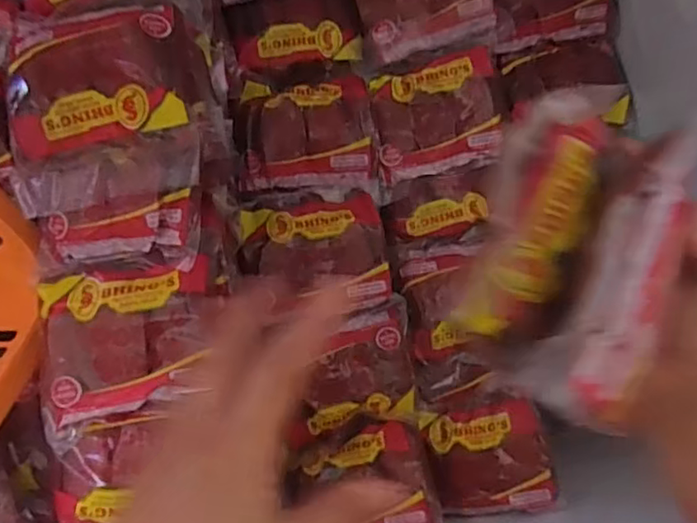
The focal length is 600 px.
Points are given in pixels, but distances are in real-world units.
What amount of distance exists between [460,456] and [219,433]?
1.139 feet

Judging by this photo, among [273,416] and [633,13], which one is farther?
[633,13]

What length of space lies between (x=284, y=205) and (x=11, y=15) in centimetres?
25.5

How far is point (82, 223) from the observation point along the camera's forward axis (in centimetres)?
42.5

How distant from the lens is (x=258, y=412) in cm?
23.9

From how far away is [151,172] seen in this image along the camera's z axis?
0.415 meters

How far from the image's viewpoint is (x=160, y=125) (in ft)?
1.354

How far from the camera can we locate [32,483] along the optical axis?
0.431 metres

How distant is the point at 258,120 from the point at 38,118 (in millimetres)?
186

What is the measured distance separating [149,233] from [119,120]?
82 millimetres

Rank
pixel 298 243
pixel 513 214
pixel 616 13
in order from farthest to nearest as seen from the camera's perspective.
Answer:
pixel 616 13 > pixel 298 243 > pixel 513 214

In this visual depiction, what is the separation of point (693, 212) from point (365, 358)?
320 mm

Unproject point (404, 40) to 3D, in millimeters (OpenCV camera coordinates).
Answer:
(51, -205, 559)

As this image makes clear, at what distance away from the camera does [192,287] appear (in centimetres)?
41.1

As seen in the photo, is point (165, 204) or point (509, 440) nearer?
point (165, 204)

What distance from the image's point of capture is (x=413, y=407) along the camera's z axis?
0.546 m

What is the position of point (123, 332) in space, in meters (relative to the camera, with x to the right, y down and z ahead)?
(-0.152, 0.048, 0.402)

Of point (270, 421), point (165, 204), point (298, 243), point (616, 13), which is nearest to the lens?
point (270, 421)

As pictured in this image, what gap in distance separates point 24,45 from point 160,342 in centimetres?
24.1

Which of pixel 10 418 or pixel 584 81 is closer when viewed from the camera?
pixel 10 418

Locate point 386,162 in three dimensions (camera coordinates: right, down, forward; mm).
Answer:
(35, -93, 564)

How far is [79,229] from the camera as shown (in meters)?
0.427

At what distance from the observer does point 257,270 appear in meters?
0.516
